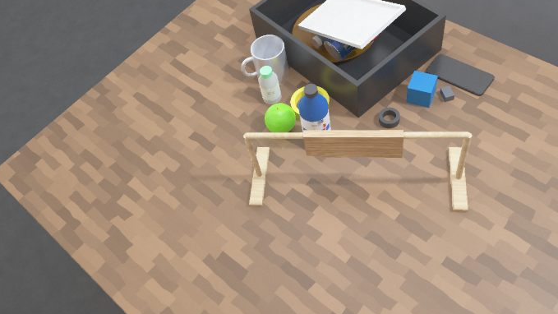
depth to the tray @ (352, 18): 1.39 metres
the block @ (447, 94) observed depth: 1.36 metres
the bottle @ (314, 110)/the spot at pixel (346, 64) closer to camera: the bottle @ (314, 110)
measured distance the spot at pixel (346, 64) to the block @ (447, 94): 0.27 metres
measured depth of the spot at pixel (260, 136): 1.17 metres
